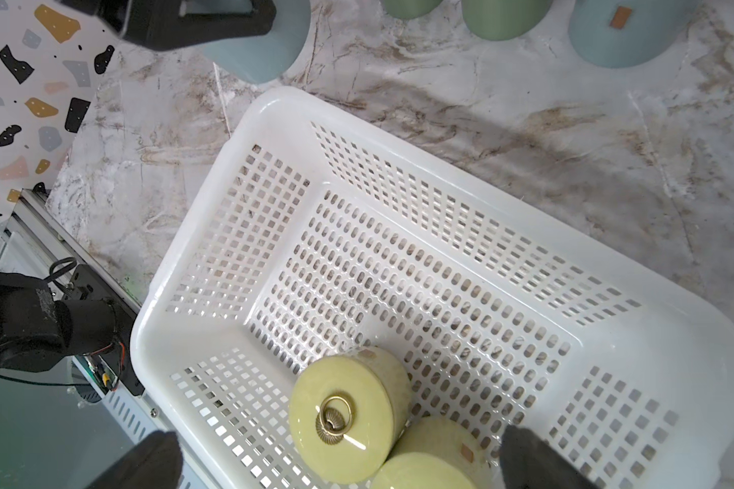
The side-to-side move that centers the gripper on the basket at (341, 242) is 4 mm to the left.
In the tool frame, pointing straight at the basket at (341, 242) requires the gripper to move down.
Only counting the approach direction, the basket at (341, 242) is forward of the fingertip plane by 258 mm.
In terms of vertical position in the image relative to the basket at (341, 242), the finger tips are further down.
